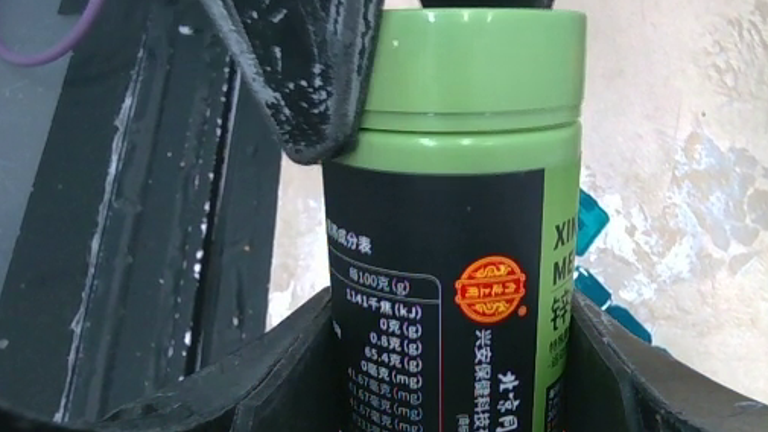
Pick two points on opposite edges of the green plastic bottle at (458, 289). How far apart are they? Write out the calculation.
Actual size ≈ 4.5 cm
Edges: (331, 284), (570, 294)
Size in pixels = √((570 - 331)² + (294 - 284)²) = 239 px
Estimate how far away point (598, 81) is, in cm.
40.0
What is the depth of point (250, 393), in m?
0.082
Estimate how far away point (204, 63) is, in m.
0.406
